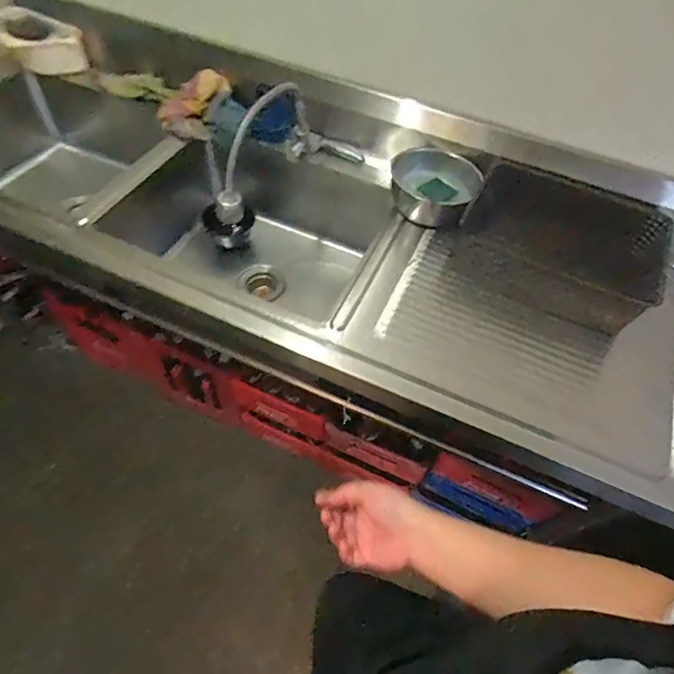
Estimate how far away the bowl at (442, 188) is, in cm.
96.3
